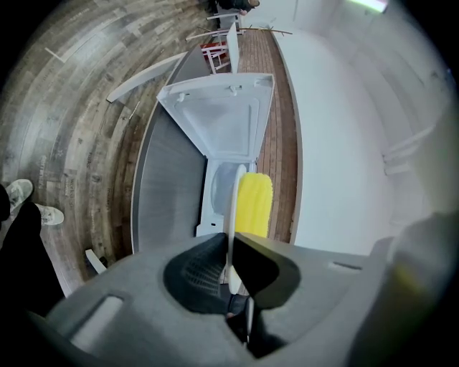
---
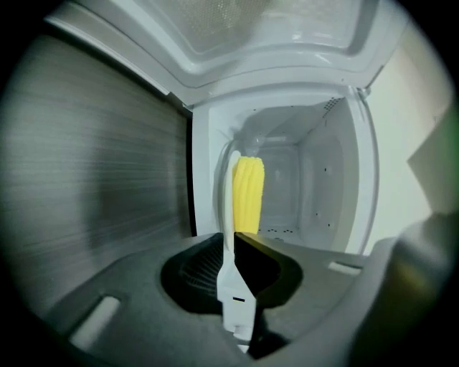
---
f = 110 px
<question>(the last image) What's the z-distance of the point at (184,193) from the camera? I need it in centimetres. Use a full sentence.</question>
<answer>The distance from the camera to the point at (184,193) is 14.2 cm.</answer>
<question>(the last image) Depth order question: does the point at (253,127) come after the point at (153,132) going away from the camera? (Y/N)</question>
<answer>Y</answer>
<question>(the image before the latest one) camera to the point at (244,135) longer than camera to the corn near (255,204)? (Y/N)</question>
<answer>Y</answer>
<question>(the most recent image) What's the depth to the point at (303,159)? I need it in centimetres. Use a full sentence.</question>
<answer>The estimated depth of the point at (303,159) from the camera is 28.7 cm.</answer>
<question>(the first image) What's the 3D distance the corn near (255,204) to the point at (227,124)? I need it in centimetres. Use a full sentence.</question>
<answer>In the real scene, the corn near (255,204) and the point at (227,124) are separated by 23.6 cm, point to point.</answer>
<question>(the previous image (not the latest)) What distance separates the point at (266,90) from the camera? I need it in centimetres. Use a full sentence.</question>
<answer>The point at (266,90) sits 15.1 cm from the camera.</answer>
